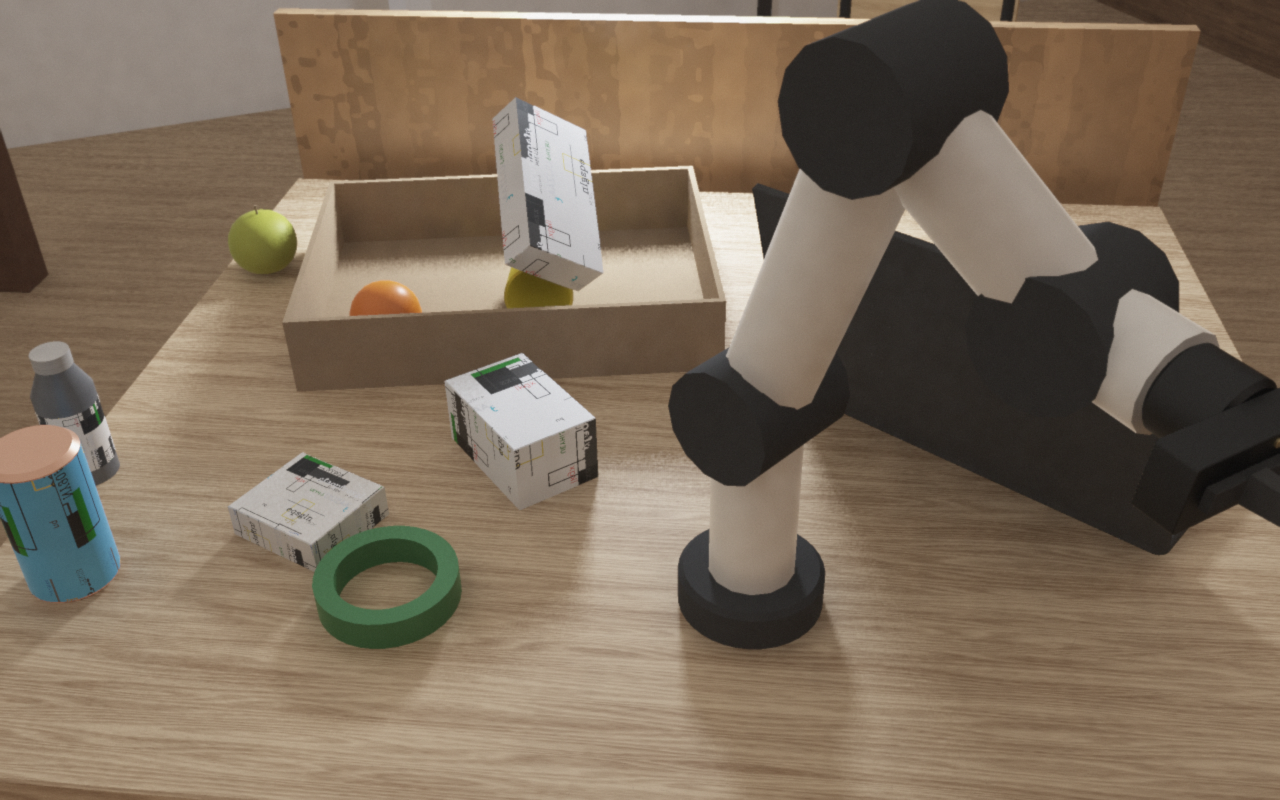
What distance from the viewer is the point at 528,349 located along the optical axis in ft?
3.703

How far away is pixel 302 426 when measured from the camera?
1.092 m

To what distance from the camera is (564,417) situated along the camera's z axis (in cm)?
99.0

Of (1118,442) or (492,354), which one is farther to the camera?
(492,354)

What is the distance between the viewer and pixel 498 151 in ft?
3.914

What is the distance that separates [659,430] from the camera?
42.45 inches

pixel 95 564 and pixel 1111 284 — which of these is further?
pixel 95 564

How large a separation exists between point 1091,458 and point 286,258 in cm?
84.0

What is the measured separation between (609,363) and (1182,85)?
2.492ft

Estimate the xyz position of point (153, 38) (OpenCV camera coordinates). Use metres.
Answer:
(-1.563, -1.162, 3.929)

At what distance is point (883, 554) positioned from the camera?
0.940m

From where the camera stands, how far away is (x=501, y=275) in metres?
1.309

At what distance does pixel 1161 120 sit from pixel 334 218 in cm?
94.6

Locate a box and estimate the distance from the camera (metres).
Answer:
(308, 510), 0.949 metres

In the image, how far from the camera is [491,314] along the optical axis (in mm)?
1105

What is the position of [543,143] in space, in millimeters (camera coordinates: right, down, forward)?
(-94, -250, 1191)

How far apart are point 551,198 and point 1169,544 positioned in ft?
2.030

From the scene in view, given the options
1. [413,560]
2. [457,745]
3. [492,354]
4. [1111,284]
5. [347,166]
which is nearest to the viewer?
[1111,284]
